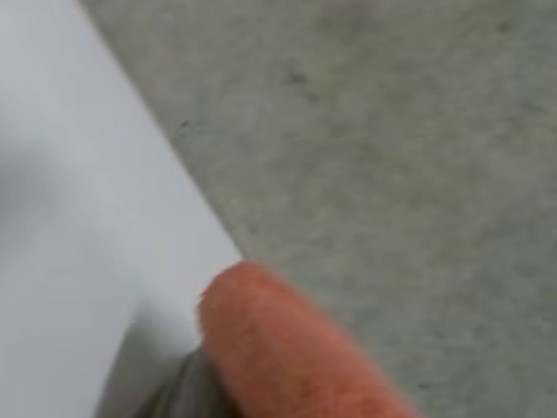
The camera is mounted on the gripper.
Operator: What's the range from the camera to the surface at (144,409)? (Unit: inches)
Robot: That's 11.7 in.
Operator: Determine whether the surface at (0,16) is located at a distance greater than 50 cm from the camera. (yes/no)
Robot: no
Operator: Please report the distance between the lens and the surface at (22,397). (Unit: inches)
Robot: Depth: 9.9 in.
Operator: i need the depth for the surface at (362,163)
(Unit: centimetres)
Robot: Roughly 57.8 cm from the viewpoint.
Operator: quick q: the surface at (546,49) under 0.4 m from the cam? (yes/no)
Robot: no
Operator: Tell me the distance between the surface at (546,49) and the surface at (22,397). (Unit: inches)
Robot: My estimate is 17.2 in.
